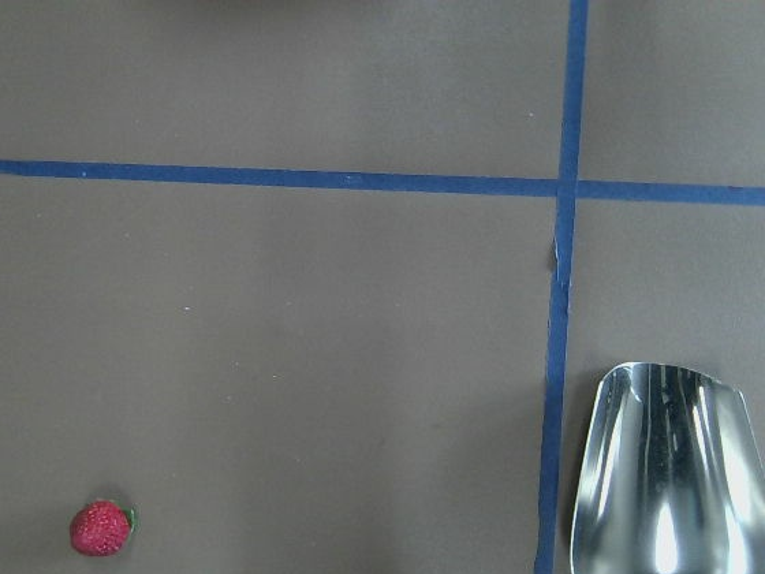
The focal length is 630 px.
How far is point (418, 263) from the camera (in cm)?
36.0
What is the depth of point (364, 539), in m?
0.358
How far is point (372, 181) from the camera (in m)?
0.366
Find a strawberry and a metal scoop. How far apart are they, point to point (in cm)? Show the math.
Strawberry: at (101, 526), depth ~ 35.0 cm
Metal scoop: at (670, 513), depth ~ 32.1 cm
Difference across the image ~ 30.0 cm
Depth difference = 35.0 - 32.1 = 2.9 cm
Distance = sqrt(difference across the image**2 + depth difference**2) = sqrt(30.0**2 + 2.9**2) = 30.1 cm
